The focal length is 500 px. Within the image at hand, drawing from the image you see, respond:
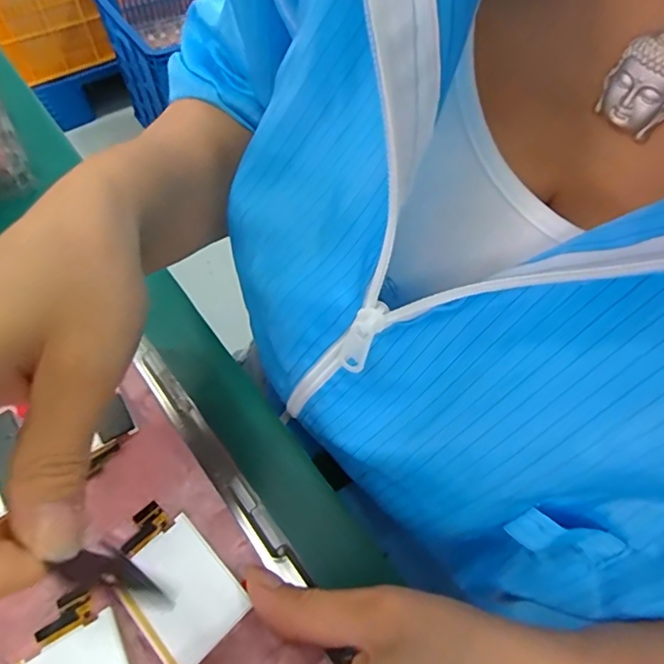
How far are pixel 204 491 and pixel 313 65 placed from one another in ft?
0.574

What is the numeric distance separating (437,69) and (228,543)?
188 millimetres

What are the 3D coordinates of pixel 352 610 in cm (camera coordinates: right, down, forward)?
(0.7, 9.7, 17.6)

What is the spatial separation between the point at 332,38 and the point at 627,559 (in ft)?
0.705

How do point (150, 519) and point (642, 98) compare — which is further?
point (150, 519)

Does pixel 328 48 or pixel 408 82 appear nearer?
pixel 408 82

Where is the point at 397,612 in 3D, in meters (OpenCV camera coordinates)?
(0.022, 0.095, 0.171)

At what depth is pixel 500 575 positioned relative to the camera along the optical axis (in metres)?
0.215

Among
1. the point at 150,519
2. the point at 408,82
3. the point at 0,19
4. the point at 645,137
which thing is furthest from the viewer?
the point at 0,19

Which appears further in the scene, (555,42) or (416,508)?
(416,508)

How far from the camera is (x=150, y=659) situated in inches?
7.34

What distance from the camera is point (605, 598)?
0.187m

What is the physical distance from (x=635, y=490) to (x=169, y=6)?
1669mm

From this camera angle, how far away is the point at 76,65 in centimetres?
141.0

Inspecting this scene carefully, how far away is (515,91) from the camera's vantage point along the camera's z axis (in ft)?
0.565

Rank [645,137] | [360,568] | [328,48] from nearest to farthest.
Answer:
[645,137] → [328,48] → [360,568]

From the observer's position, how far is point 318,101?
0.183 meters

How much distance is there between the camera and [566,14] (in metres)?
0.151

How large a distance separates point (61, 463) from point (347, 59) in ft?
0.519

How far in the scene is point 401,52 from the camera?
12.4cm

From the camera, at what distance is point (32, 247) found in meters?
0.152

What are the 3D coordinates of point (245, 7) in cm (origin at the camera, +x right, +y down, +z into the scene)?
(-3.9, -14.5, 22.2)
